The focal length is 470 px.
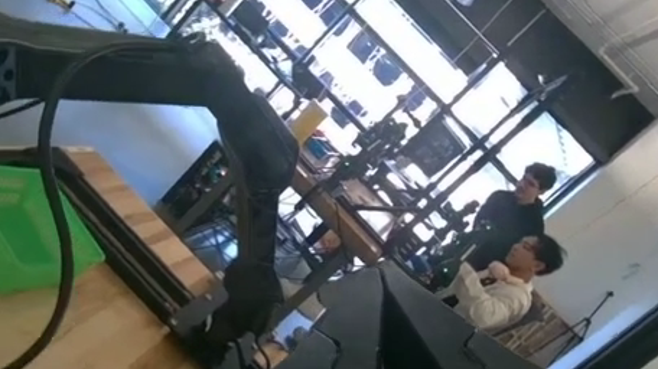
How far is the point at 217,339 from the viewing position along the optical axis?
644 mm

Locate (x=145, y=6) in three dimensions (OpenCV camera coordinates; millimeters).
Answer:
(-1598, -1548, 4188)

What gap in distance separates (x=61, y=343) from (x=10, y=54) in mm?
343

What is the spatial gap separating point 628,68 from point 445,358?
15.145 feet

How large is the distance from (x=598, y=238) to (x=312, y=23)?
308.6 cm

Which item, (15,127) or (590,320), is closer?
(15,127)

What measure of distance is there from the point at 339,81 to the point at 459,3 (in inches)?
47.74

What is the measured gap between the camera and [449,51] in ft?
13.316

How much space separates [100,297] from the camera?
0.597 m

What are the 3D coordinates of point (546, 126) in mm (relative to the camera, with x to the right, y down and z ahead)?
(1899, -508, 4037)

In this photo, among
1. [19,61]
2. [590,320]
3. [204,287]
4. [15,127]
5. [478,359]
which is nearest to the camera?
[478,359]

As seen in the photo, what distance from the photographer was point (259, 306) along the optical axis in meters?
0.624

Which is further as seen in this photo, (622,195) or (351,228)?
(622,195)

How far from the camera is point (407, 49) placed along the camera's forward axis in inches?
158.14

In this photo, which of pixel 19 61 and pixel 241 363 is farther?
pixel 241 363

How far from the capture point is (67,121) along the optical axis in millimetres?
2647

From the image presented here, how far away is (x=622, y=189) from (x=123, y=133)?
13.047ft

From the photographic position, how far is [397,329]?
82mm

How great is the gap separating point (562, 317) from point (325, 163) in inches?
117.97

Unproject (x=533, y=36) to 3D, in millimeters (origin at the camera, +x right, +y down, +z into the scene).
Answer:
(1764, -1273, 4025)

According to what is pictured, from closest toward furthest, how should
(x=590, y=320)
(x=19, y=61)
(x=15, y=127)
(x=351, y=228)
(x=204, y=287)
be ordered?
(x=19, y=61), (x=204, y=287), (x=351, y=228), (x=15, y=127), (x=590, y=320)

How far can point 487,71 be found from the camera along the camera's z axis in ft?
13.110

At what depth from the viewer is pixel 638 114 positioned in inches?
155.31
